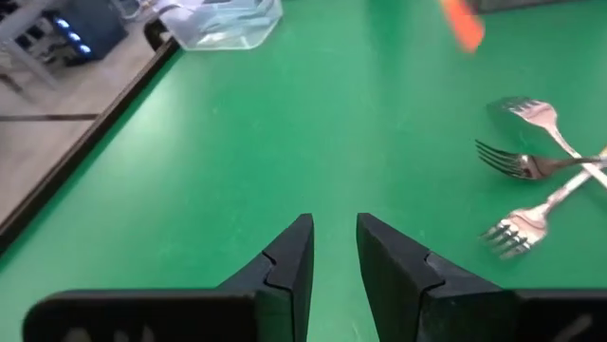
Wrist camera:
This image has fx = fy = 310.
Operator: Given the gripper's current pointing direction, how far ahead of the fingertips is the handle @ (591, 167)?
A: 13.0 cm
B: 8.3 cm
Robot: A
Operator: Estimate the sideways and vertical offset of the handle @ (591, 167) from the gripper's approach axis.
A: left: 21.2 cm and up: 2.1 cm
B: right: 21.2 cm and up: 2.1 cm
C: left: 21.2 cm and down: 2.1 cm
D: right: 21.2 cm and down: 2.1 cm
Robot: D
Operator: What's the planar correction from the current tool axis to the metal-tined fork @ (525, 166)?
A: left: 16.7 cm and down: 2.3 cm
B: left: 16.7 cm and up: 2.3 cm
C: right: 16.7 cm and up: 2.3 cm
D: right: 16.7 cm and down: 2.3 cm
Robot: D
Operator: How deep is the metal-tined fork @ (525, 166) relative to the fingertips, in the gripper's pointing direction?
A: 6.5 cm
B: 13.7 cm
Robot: B
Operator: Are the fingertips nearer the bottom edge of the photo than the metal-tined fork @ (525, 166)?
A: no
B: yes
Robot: B
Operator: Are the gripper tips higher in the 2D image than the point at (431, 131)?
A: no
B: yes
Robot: A
